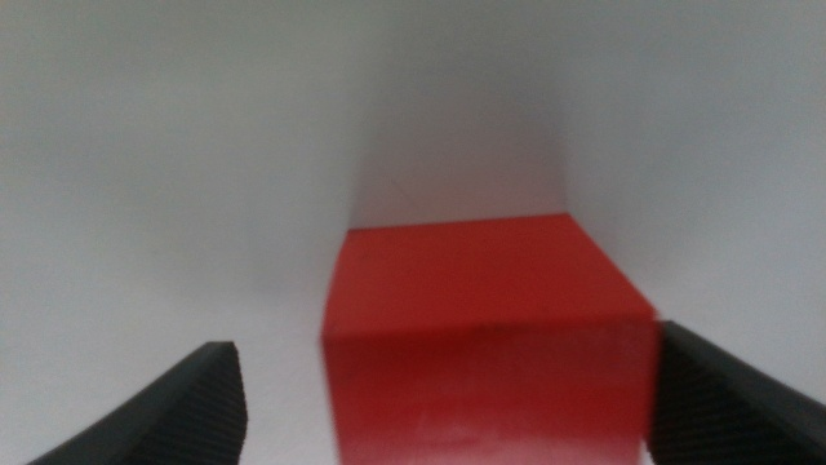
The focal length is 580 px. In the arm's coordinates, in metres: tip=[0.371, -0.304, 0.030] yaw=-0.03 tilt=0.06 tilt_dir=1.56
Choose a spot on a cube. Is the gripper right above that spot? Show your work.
Cube: pixel (484, 336)
Going straight down, the gripper lands at: (437, 375)
Offset right in the image ~ 0.007 m
Offset up in the image ~ 0.021 m
Image right, in the arm's axes = (cos(yaw), sin(yaw)) = (cos(-0.03), sin(-0.03)) = (1.000, -0.030)
Image up, in the arm's axes = (-sin(yaw), cos(yaw)) = (0.030, 1.000)
Move = offset right * image right + offset up * image up = 0.007 * (1.000, -0.030) + 0.021 * (0.030, 1.000) = (0.008, 0.021) m
New position = tip + move = (0.371, -0.304) + (0.008, 0.021) = (0.379, -0.283) m
Length of the move = sqrt(0.008**2 + 0.021**2) = 0.022 m
Lined up (within 0.02 m)? 0.022 >= 0.02, so no
